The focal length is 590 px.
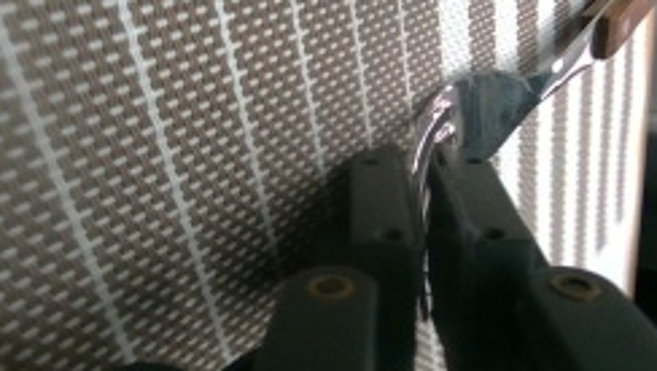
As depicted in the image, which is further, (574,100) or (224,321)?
(574,100)

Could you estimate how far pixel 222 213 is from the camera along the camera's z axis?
8.0cm

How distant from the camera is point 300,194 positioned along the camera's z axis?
0.298 feet

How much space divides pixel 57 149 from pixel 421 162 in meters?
0.056

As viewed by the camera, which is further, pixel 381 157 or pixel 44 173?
pixel 381 157

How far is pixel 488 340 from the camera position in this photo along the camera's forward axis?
7.5 cm

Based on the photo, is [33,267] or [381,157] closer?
[33,267]

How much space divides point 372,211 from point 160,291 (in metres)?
0.029

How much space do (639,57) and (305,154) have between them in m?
0.193

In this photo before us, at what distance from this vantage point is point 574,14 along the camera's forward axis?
15.9 cm

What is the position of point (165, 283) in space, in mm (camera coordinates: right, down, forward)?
(-20, 12, 76)

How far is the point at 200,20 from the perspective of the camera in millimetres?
70

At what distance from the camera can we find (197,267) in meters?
0.079

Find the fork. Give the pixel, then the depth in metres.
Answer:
(547,73), 0.139 metres

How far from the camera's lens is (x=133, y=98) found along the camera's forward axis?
66 mm

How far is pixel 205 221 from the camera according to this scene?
0.079 meters

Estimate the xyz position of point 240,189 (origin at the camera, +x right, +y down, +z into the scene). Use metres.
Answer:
(-0.012, 0.001, 0.082)
